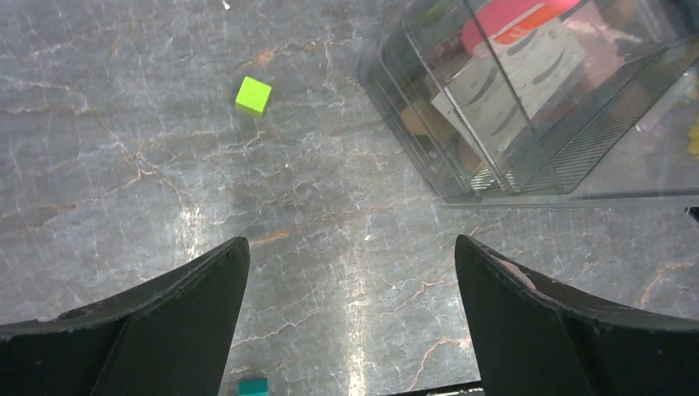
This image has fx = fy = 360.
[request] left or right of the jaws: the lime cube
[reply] left
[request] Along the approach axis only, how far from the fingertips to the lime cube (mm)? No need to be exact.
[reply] 186
